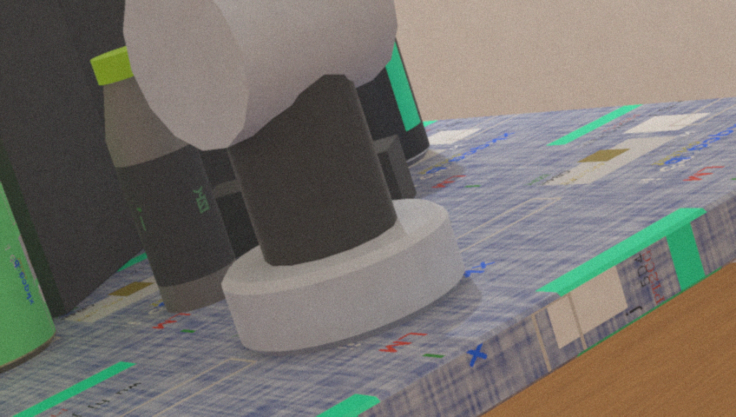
<question>Which object has the greater depth, the point at column 88, row 65 or the point at column 282, row 69?</question>
<answer>the point at column 88, row 65</answer>
<question>Which object has the greater depth, the bottle at column 164, row 193 or the point at column 418, row 89?</question>
<answer>the point at column 418, row 89</answer>
<question>Which object has the greater depth, the point at column 17, row 175 or the point at column 247, row 146?</question>
<answer>the point at column 17, row 175</answer>
<question>How far does the bottle at column 164, row 193 sit from the point at column 247, row 146? Roughly is fine.</question>
<answer>134 mm</answer>
<question>Tell me the distance between the camera and the point at column 357, row 122. Roughly is fine.</question>
<answer>756 mm</answer>
<question>From where this photo was taken, how far away is the point at column 336, row 285? Roughly is fine.</question>
<answer>731 mm</answer>
<question>Compute the norm of the vector from the point at column 17, row 175 to the point at column 88, row 65. Roughly is fine.</question>
<answer>135 mm</answer>
